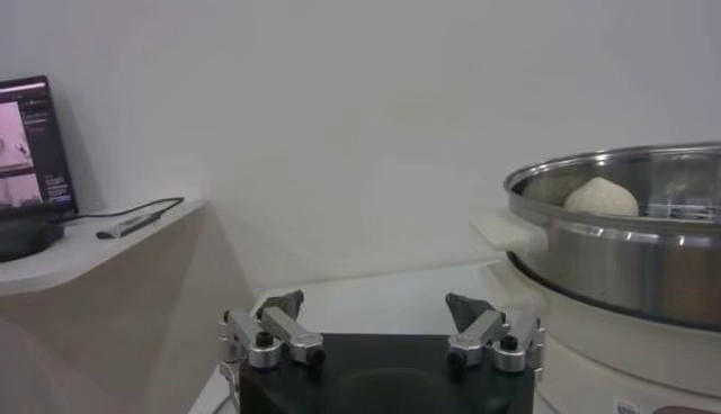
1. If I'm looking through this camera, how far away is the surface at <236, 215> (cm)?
71.5 centimeters
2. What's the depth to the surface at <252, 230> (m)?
0.721 meters
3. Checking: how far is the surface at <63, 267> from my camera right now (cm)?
40.3 centimeters
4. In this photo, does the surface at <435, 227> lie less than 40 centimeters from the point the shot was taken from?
No
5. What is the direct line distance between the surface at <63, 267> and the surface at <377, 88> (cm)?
50.8 centimeters
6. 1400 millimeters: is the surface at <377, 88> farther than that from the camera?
No
